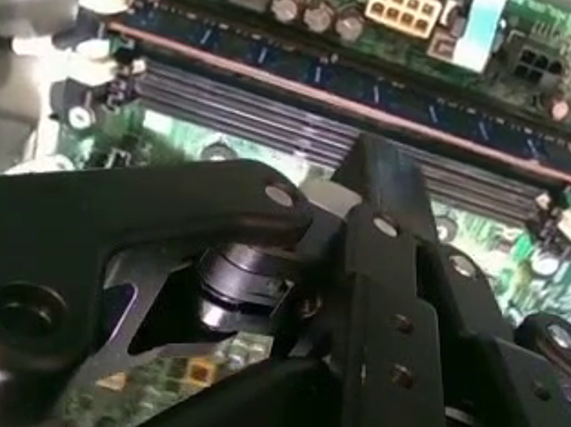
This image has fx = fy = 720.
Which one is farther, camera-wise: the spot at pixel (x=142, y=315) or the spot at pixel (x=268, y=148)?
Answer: the spot at pixel (x=268, y=148)
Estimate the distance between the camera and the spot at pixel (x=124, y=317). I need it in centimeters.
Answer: about 9.6 cm
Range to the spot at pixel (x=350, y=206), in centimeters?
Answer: about 12.7 cm
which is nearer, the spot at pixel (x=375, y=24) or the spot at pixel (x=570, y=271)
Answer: the spot at pixel (x=375, y=24)
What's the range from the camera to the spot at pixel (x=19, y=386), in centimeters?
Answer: about 6.7 cm
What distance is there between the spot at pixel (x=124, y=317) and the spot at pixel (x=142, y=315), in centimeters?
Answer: about 0.5 cm
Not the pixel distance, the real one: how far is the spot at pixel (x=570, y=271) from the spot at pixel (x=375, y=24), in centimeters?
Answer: about 11.0 cm
